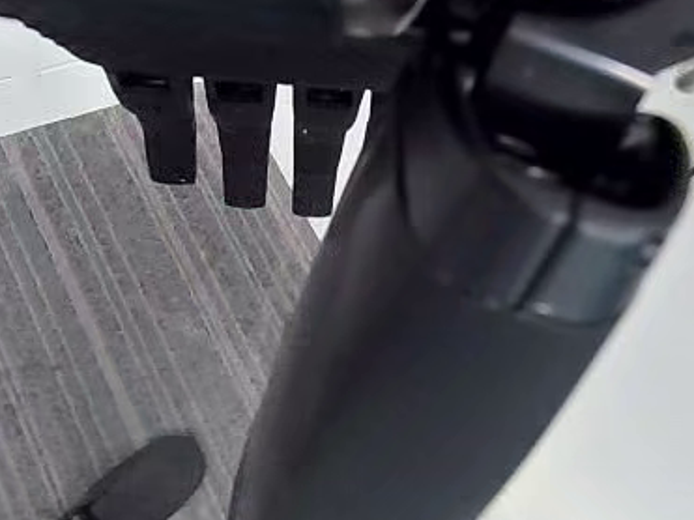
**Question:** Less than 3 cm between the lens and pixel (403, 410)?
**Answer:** Nope.

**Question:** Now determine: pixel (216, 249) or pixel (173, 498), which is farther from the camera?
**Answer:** pixel (216, 249)

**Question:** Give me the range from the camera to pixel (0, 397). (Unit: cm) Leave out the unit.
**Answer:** 58

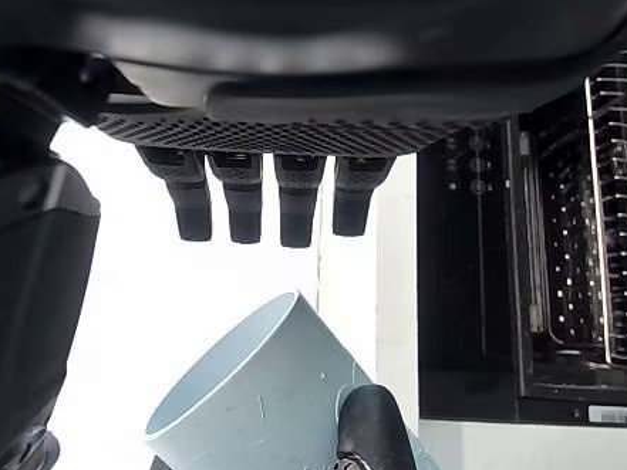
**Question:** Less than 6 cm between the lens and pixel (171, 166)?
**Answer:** Nope.

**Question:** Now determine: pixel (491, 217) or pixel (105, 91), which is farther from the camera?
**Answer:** pixel (491, 217)

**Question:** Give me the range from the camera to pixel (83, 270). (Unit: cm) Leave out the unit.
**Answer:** 7

